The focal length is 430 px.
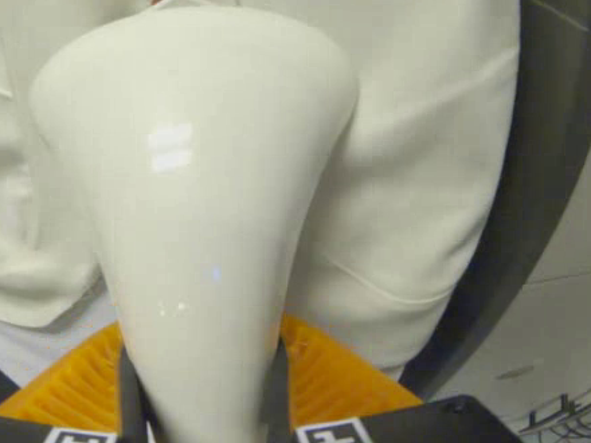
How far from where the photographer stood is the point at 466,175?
152 millimetres

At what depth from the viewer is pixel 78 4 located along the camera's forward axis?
4.13 inches

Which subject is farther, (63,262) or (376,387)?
(63,262)

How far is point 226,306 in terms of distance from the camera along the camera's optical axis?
0.102m

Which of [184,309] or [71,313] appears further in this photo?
[71,313]

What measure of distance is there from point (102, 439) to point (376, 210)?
12.1cm

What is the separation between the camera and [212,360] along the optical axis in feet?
0.333

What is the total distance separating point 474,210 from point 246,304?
0.335 ft

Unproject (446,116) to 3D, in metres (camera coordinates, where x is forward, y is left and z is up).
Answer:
(0.133, -0.051, 0.037)

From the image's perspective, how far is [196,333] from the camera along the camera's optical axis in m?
0.100

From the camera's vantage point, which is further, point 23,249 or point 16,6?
point 23,249

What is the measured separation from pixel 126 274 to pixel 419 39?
0.113 meters

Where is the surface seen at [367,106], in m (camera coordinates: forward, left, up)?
(0.129, -0.023, 0.040)

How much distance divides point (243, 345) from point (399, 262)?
8.4 cm

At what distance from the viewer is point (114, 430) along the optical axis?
0.261 ft

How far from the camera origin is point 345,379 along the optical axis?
0.350ft

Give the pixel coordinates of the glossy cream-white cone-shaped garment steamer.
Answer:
(195,176)

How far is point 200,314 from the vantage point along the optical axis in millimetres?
100
